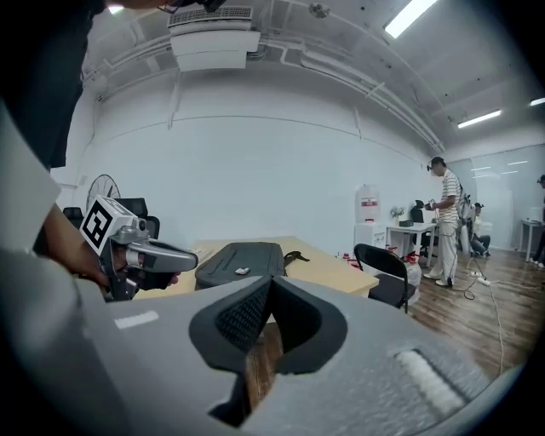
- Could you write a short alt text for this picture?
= Wide-angle view from a gripper facing a table with a dark case on it, with people in the background of a white room.
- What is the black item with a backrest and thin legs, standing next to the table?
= A folding chair
- Please compute the straight-line distance between the point @ (238, 260) and pixel (248, 219). I need it in inches. Number only.
= 28.1
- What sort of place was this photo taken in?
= It's a bright indoor workspace with white walls, a wood-look floor and strip lights on the ceiling.
- Which one is closer up, pixel (284, 188) or pixel (292, 258)?
= pixel (292, 258)
- How far is pixel (244, 237) from where the picture was taken? I need it in inches. Number only.
= 49.4
- Determine whether pixel (175, 146) or the point @ (238, 260) is closer to the camera.
= point @ (238, 260)
